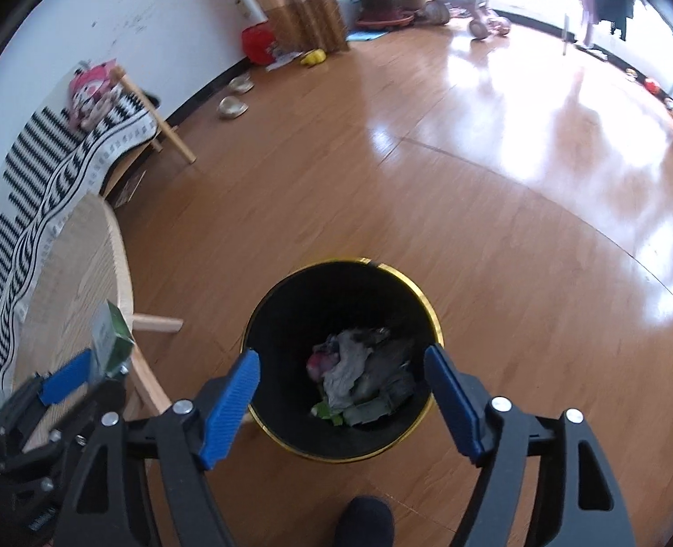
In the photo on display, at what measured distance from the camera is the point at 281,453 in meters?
0.481

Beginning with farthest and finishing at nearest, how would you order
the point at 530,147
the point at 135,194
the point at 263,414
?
the point at 135,194, the point at 530,147, the point at 263,414

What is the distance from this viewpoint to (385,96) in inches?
36.00

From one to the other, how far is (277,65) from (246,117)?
72.3 centimetres

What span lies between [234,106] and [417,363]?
1465 mm

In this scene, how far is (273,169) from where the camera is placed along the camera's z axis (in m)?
0.869

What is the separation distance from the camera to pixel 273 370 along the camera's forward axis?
381 millimetres

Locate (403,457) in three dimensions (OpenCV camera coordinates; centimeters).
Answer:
(12.4, 34.5, 42.1)

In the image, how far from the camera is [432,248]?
1.935 ft

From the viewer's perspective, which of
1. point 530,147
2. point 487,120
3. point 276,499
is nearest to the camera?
point 276,499

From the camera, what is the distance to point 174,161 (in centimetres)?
119.5

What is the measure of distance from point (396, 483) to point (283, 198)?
78.0 cm

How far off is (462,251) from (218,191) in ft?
2.740

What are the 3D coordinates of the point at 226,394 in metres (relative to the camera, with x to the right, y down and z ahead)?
(-0.037, 0.040, 0.081)

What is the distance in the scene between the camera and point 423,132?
76.5cm

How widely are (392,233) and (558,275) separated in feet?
1.366

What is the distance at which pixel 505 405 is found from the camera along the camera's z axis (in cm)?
6.5

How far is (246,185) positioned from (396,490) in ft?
3.152

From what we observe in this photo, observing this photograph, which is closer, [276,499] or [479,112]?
[276,499]

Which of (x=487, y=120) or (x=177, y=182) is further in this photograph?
(x=177, y=182)

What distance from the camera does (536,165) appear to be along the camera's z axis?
0.605 meters

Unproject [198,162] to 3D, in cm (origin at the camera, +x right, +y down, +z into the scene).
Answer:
(-63.8, -51.4, 108.1)

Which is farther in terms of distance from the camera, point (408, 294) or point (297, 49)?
point (297, 49)
